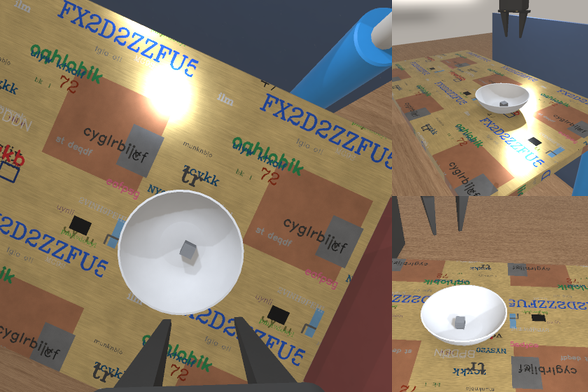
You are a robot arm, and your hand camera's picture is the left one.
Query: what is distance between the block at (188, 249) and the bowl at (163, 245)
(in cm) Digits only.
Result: 4.6
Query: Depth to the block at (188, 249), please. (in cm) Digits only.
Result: 34.9
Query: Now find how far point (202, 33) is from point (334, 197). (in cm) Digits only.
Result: 58.6
